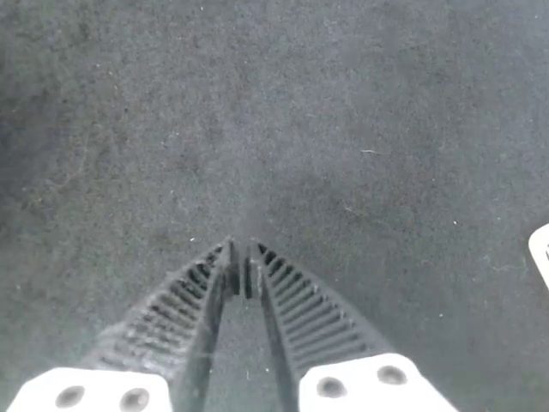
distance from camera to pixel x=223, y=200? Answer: approximately 0.157 m
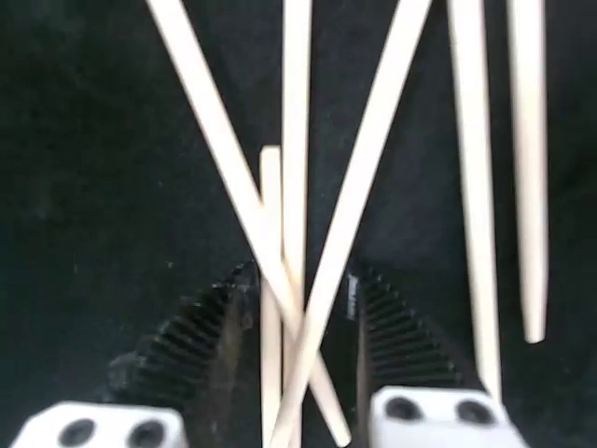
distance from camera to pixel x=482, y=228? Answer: approximately 0.117 m
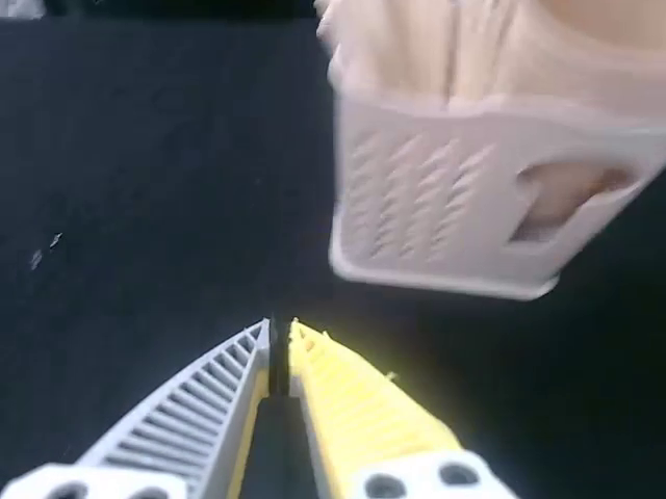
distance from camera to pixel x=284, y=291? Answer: approximately 0.305 m
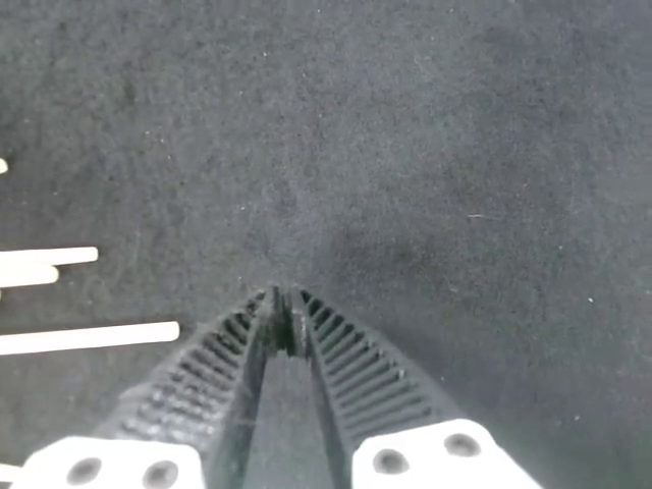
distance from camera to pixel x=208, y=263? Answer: approximately 0.156 m
